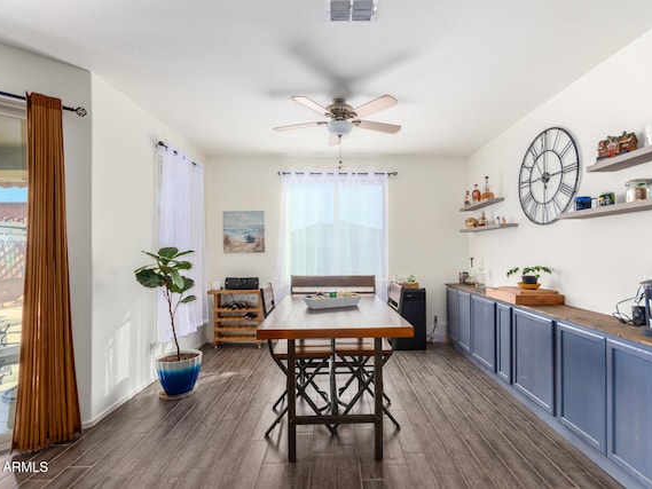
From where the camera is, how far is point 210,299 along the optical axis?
5009 millimetres

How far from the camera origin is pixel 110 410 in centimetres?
286

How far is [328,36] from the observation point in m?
2.21

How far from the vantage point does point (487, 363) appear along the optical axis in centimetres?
352

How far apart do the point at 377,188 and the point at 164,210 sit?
2767 mm

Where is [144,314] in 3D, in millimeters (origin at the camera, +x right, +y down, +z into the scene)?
(-1712, 662, 3393)

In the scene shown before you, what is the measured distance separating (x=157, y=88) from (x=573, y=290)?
3778 mm

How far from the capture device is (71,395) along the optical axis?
246cm

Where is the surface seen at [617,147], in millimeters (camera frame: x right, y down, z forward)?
(1869, -625, 2236)

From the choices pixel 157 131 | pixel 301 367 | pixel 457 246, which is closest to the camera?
pixel 301 367

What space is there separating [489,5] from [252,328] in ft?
13.6

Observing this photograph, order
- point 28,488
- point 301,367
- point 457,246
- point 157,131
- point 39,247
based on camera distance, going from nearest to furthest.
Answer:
point 28,488 < point 39,247 < point 301,367 < point 157,131 < point 457,246

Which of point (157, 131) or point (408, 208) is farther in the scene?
point (408, 208)

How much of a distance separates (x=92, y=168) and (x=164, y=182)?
1.02m

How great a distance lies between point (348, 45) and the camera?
2.31 m

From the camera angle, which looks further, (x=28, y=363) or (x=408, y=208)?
(x=408, y=208)

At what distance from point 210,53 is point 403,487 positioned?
293 centimetres

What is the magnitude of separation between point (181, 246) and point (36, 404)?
1943 mm

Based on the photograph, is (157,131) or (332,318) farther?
(157,131)

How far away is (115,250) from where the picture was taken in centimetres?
293

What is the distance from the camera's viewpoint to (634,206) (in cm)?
204

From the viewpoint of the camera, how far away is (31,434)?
2.31 m

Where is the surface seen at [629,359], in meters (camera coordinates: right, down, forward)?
(1.60, 0.61, 1.84)
